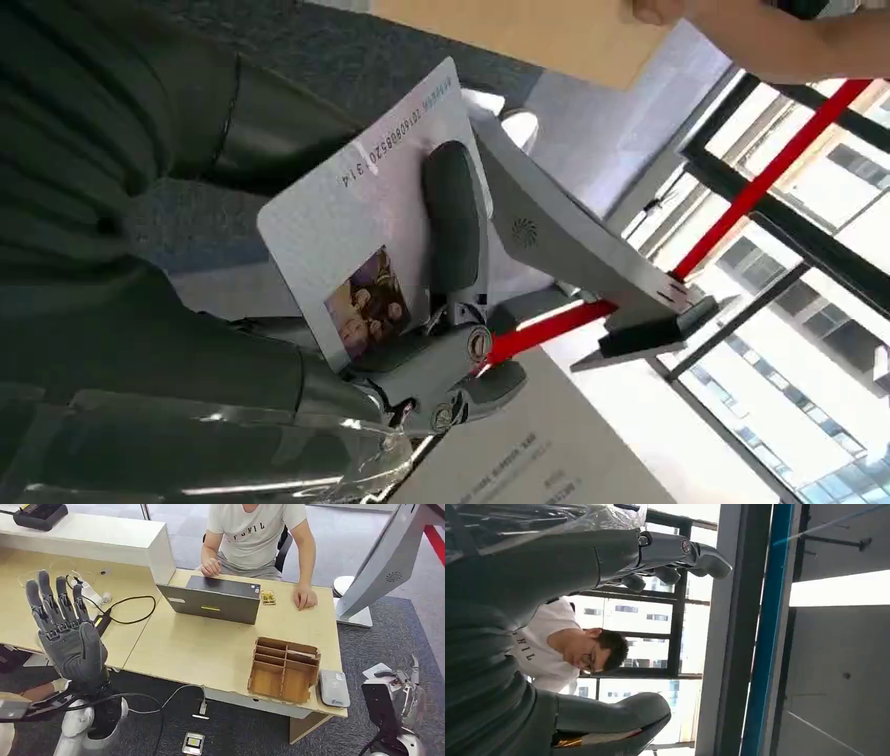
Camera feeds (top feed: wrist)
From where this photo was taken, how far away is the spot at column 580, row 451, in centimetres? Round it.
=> 284
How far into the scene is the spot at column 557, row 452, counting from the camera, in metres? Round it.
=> 2.93
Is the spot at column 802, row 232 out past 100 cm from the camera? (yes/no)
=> Yes.
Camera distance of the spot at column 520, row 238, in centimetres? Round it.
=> 139
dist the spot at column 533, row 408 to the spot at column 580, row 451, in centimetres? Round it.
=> 39
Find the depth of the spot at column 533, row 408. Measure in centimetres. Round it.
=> 304
